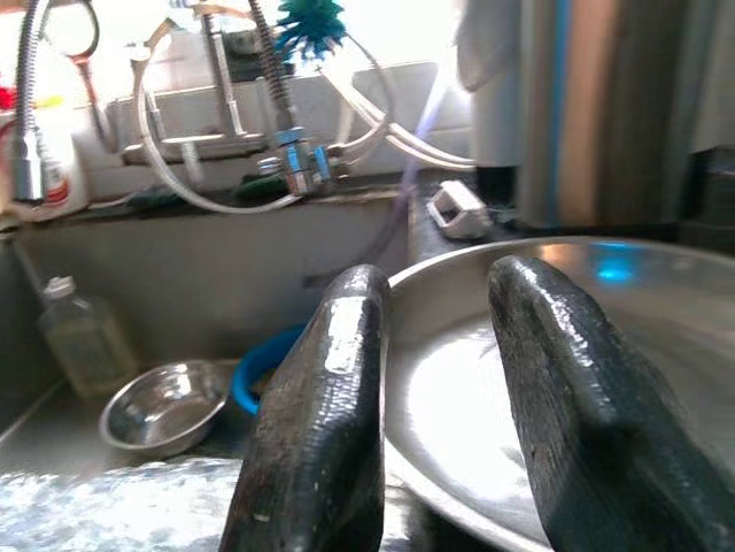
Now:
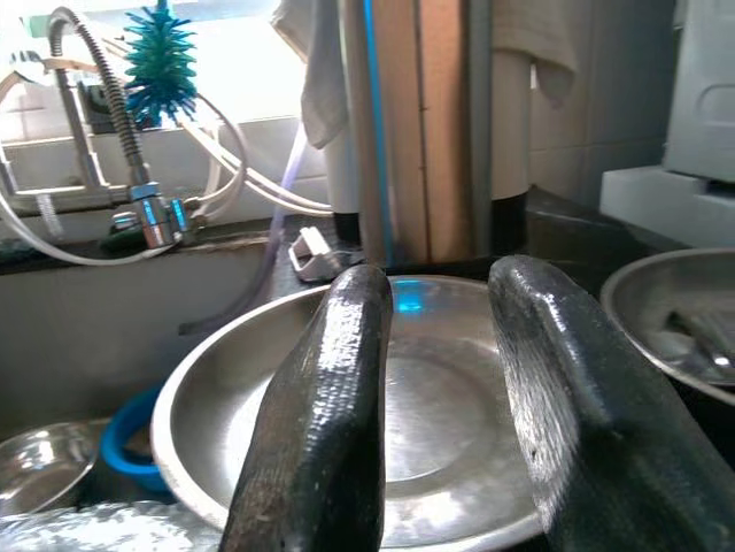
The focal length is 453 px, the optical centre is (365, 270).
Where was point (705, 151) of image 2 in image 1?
out of view
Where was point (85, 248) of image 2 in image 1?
[221, 196]
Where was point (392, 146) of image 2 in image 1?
[572, 86]
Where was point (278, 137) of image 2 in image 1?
[417, 84]
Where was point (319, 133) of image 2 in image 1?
[473, 75]
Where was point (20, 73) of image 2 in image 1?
[172, 19]
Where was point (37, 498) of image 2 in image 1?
[177, 426]
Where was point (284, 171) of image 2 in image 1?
[418, 122]
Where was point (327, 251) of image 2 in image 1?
[478, 207]
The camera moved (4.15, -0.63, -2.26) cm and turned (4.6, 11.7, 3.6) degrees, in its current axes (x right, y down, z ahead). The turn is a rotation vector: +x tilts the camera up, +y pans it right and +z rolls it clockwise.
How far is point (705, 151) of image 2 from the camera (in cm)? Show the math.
Same point in image 1: out of view, so can't triangulate
Depth by eye ≈ 38.6 cm
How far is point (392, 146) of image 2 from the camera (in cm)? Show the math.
Same point in image 1: (572, 86)
Lens distortion: small
Without the rotation = (572, 86) rotated by (-4.6, -11.7, -3.6) degrees = (455, 129)
Parallax in x = 455 − 392 = 63 px
Pixels from centre = 455 − 365 = 90 px
Depth = (focal length × move right − pixels from centre × move ahead) ÷ parallax = (453 × 4.15 − 90 × (-2.26)) ÷ 63 = (1879.95 − (-203.4)) ÷ 63 = 2083.35 ÷ 63 = 33.1 cm
